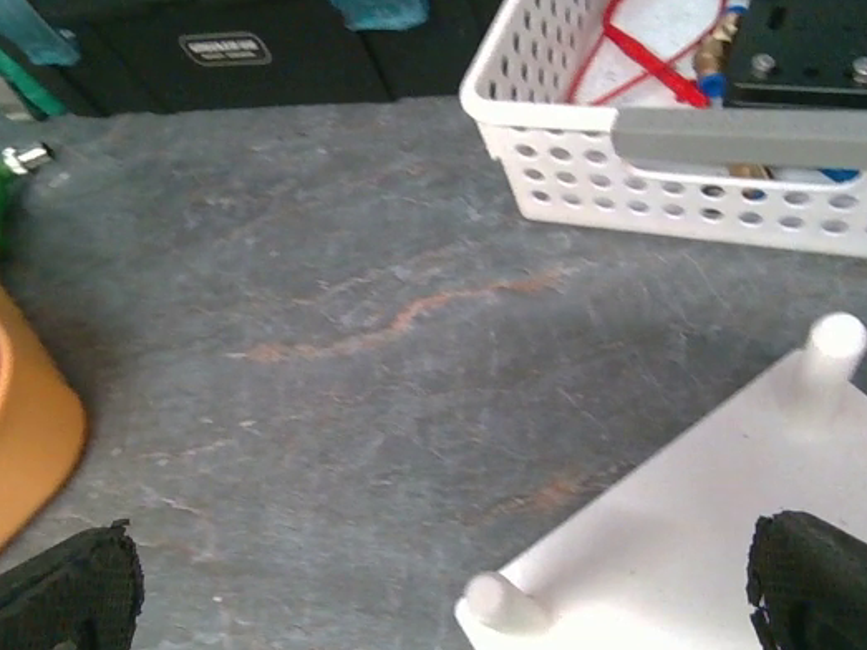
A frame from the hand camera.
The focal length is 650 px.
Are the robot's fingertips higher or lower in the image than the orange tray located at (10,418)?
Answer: In the image, the robot's fingertips appear lower than the orange tray located at (10,418).
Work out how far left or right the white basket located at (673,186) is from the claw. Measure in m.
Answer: 0.096 m to the right.
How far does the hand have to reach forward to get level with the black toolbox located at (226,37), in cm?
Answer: Around 33.8 cm forward.
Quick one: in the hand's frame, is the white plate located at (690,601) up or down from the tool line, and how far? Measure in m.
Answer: The TCP, moving up or down in the end effector's frame to center on the white plate located at (690,601), needs to go 0.096 m down.
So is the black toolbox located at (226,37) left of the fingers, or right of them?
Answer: For the black toolbox located at (226,37), it's left.
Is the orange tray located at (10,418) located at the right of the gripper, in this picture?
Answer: no
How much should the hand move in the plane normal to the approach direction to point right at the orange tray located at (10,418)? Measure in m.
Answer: The in-plane displacement from the gripper axis to the orange tray located at (10,418) amounts to 0.185 m to the left and 0.089 m down.
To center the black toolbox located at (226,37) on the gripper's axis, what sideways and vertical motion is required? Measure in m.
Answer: The gripper should go 0.120 m to the left and 0.058 m up.
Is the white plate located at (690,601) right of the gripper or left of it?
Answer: Right!
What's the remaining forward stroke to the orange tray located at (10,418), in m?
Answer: The orange tray located at (10,418): 0.160 m.
